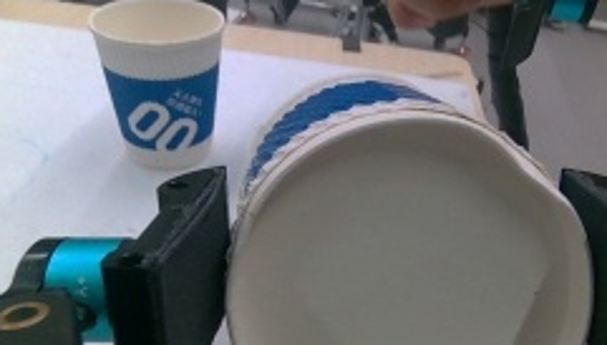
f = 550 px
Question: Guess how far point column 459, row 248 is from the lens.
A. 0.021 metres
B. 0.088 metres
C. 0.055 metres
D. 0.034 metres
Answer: B. 0.088 metres

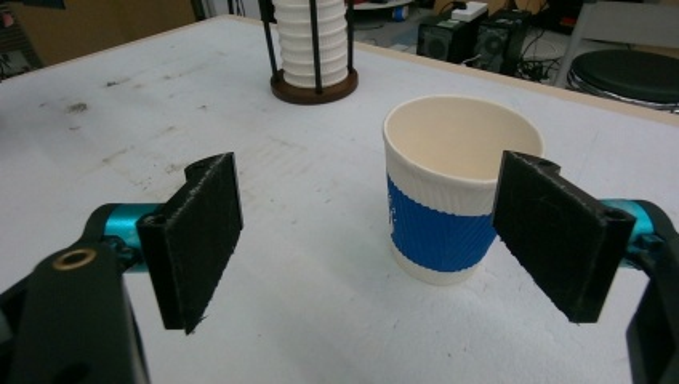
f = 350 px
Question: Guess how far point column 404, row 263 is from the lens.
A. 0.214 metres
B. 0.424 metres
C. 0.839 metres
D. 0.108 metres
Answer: A. 0.214 metres

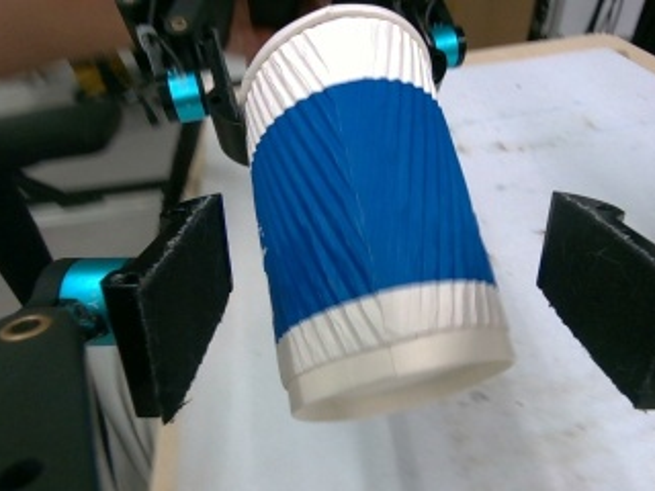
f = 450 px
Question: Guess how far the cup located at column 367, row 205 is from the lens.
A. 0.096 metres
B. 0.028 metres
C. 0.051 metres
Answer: A. 0.096 metres

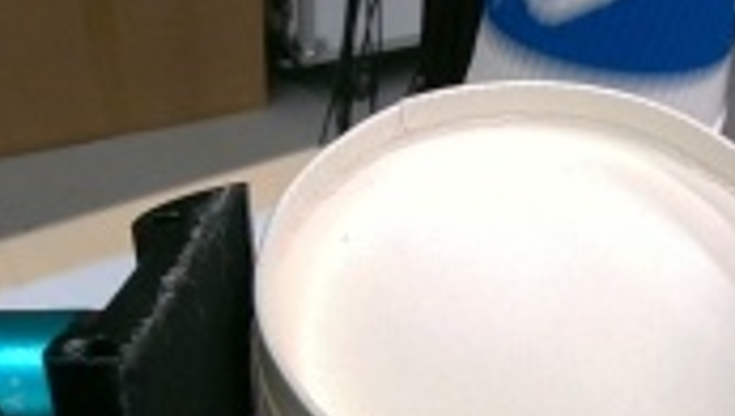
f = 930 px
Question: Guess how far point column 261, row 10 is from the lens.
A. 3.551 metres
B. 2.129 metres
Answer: B. 2.129 metres

